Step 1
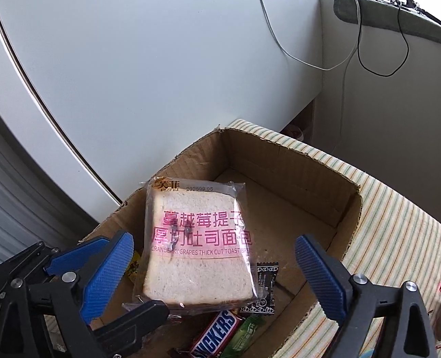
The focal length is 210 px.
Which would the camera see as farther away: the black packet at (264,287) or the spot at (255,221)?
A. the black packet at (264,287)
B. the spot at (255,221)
B. the spot at (255,221)
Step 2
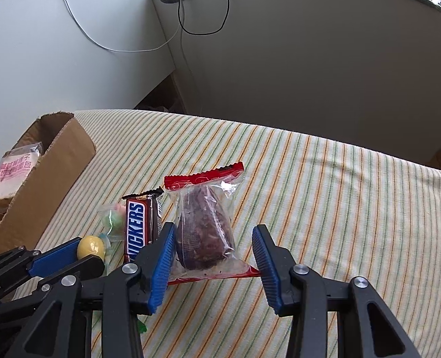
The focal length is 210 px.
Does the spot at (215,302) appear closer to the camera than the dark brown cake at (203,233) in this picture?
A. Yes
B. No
B. No
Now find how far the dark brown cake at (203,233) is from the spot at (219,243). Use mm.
10 millimeters
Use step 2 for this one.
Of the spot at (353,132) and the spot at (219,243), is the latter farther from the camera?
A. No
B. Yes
A. No
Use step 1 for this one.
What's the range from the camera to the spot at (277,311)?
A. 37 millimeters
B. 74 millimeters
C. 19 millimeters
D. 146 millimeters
D. 146 millimeters
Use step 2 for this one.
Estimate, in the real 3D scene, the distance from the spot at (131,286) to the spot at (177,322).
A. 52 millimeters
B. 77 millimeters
B. 77 millimeters
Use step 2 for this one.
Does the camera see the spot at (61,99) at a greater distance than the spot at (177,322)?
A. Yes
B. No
A. Yes
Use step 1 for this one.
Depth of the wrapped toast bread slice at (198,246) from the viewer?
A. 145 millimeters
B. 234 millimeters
A. 145 millimeters
